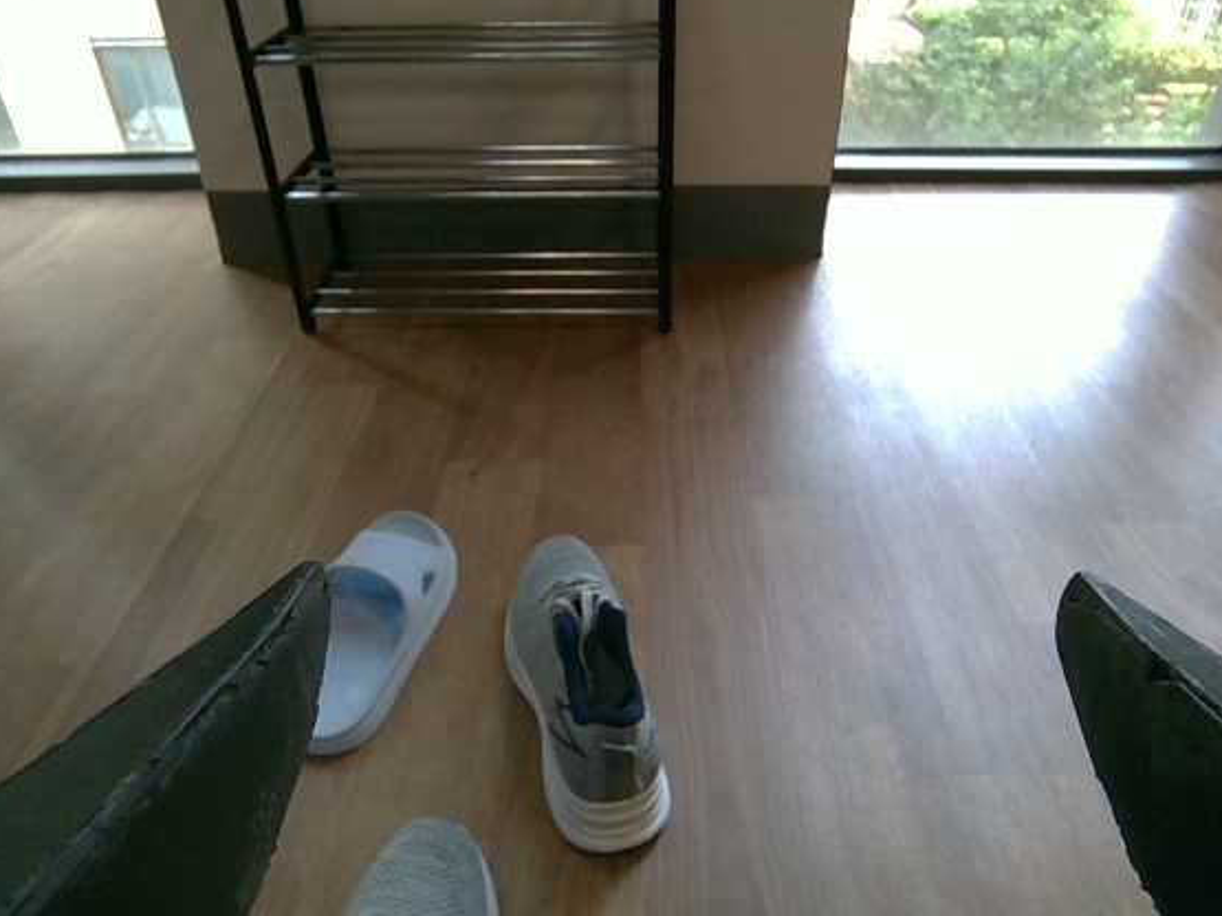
Query: Please, the length of the grey knit shoe at pixel (566, 624)?
A) 48.0 cm
B) 24.5 cm
Result: B
Query: Out of the white slide sandal and the grey knit shoe at pixel (566, 624), which is closer in?
A) the grey knit shoe
B) the white slide sandal
Result: A
